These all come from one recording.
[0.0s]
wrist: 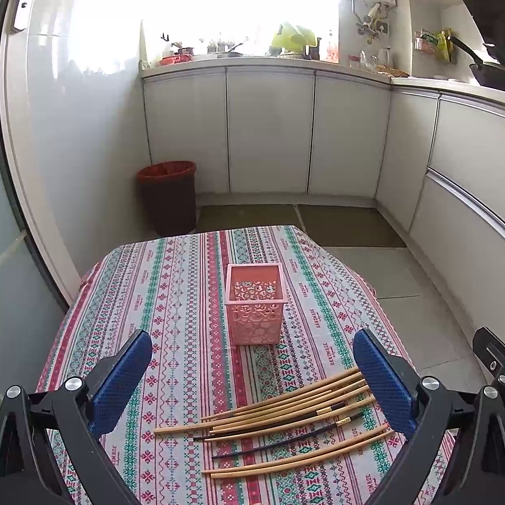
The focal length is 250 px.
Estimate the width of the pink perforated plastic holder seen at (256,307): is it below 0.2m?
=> yes
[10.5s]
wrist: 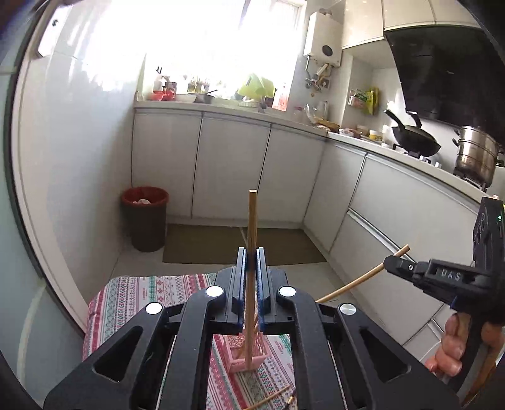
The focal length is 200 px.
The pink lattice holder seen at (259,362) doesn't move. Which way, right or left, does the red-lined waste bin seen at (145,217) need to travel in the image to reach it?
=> right
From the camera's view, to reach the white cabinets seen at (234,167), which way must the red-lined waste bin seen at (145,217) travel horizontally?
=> right
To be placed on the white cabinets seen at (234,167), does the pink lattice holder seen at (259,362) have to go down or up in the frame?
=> up
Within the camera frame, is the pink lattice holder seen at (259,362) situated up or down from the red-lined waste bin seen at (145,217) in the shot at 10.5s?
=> down
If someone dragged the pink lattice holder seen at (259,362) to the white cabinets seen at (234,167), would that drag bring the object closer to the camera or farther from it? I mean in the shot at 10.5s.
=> farther
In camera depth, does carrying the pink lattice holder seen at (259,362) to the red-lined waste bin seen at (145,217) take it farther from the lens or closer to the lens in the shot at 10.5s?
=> farther
